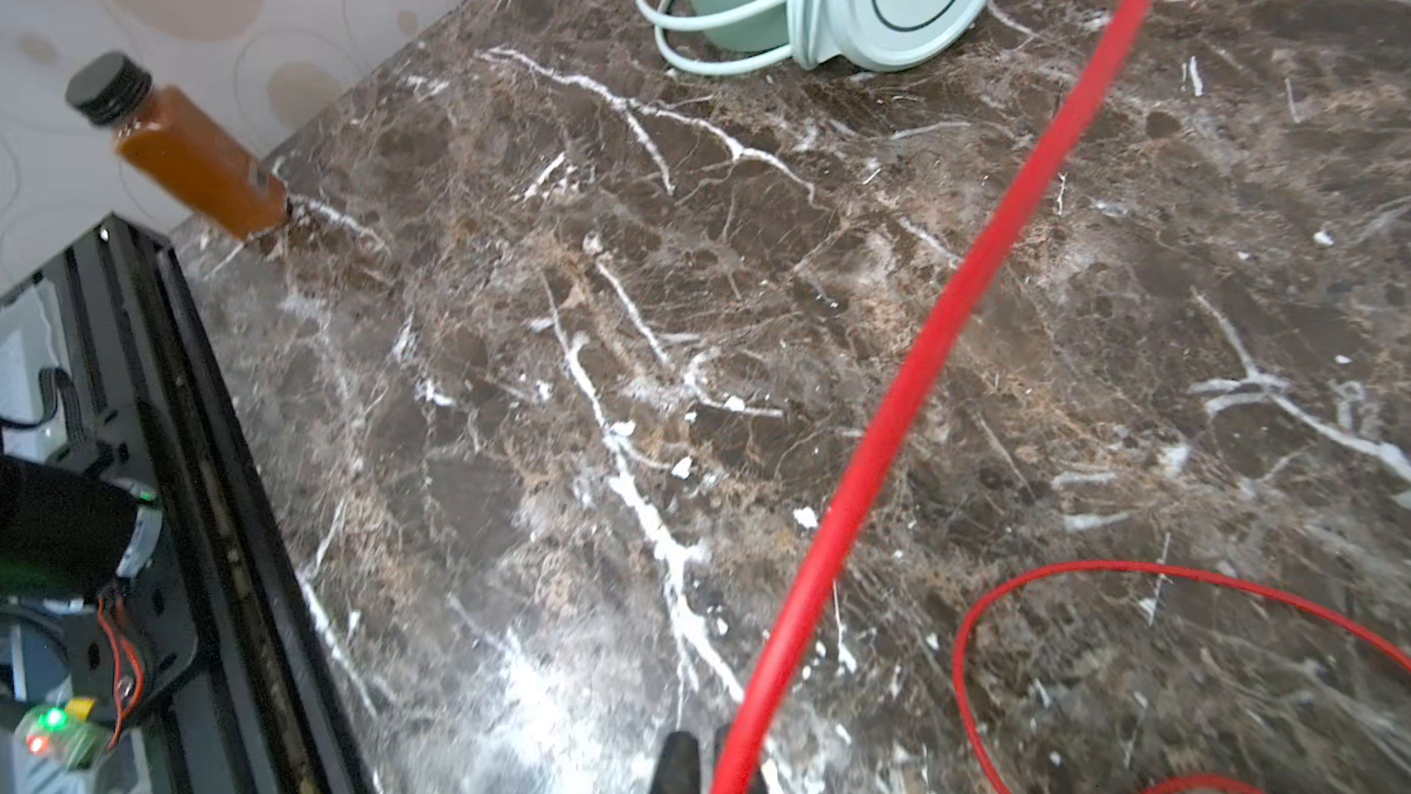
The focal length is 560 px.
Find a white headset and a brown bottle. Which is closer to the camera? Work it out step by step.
White headset: at (883, 7), depth ≈ 29.2 cm
Brown bottle: at (172, 141), depth ≈ 34.3 cm
Comparison: 29.2 < 34.3
Closer to the camera: white headset
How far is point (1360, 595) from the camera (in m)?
0.195
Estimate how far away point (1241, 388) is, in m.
0.228
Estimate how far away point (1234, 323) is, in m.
0.238
